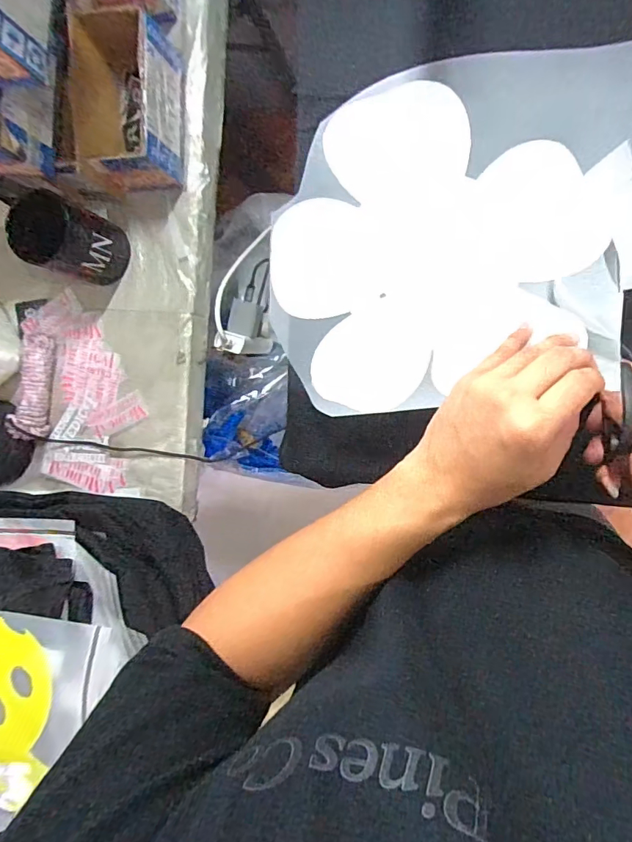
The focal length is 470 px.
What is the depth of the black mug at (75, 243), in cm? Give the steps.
Edges: (7, 216), (131, 256)
Real span ≈ 15.0 cm
Span in pixels = √((131 - 7)² + (256 - 216)²) = 130 px
Depth = focal length · real span / span in pixels = 470 · 15.0 / 130 = 54.2 cm
